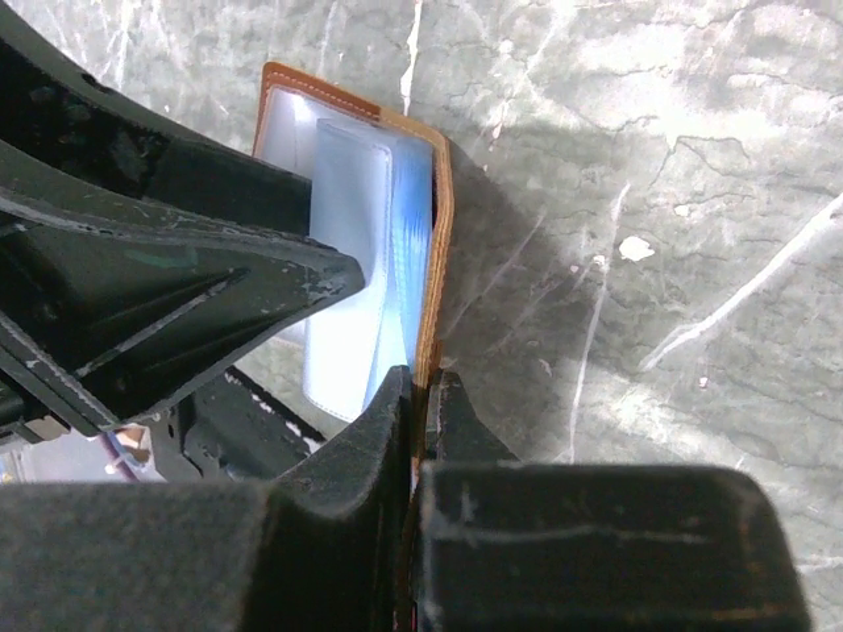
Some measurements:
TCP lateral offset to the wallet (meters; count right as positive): -0.04
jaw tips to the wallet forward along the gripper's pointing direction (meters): 0.08
